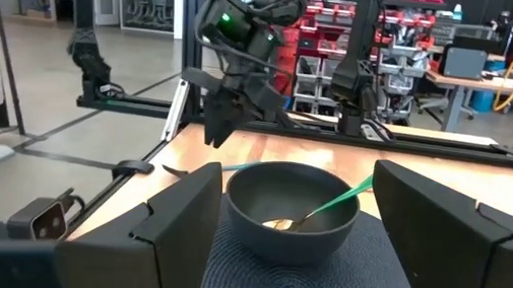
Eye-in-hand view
The placemat at (361, 273) lies to the gripper's right.
To center the green handle at (363, 185) on the tool axis, the gripper moves eleven centimetres to the right and fifteen centimetres down.
From the lens, the bowl at (279, 190) is about forty-four centimetres away.
